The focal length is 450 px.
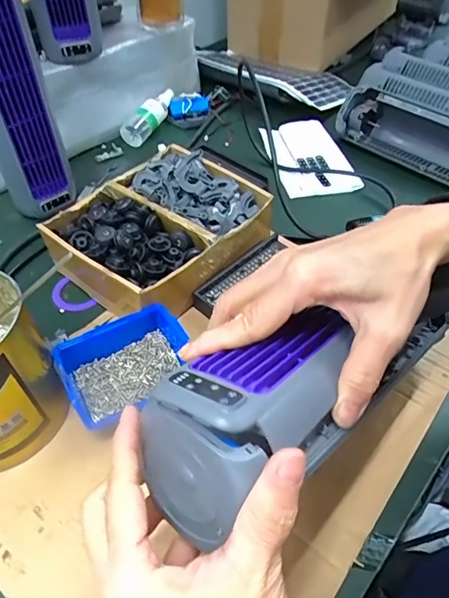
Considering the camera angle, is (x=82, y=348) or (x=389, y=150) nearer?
(x=82, y=348)

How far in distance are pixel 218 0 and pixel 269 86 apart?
1.009ft

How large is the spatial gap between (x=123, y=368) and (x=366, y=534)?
0.25 metres

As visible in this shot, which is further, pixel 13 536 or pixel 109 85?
pixel 109 85

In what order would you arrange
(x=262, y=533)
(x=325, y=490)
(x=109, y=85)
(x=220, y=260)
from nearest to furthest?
(x=262, y=533) → (x=325, y=490) → (x=220, y=260) → (x=109, y=85)

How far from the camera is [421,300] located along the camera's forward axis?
9.85 inches

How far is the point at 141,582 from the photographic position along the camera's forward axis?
0.606 ft

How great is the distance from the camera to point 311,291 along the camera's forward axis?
24.2cm

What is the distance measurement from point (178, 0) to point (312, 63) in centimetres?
33.6

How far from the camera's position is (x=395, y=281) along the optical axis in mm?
243

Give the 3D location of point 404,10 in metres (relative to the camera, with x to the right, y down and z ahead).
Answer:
(0.481, -0.771, 1.208)

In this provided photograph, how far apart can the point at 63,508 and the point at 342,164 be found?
59.0 cm

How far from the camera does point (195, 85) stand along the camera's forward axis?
32.22 inches

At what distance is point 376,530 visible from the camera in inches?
13.76

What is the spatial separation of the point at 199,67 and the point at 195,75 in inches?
1.38

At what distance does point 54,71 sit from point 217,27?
0.48 m

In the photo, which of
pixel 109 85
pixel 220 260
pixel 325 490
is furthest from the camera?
pixel 109 85

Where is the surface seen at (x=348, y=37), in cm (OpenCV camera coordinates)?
(28.0, -58.9, 101.7)

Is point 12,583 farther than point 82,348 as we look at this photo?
No

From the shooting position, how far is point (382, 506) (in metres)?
0.36

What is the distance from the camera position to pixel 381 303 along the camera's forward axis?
244 millimetres

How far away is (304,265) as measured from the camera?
0.806 feet

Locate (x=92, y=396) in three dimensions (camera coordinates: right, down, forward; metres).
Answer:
(-0.118, 0.087, 0.403)
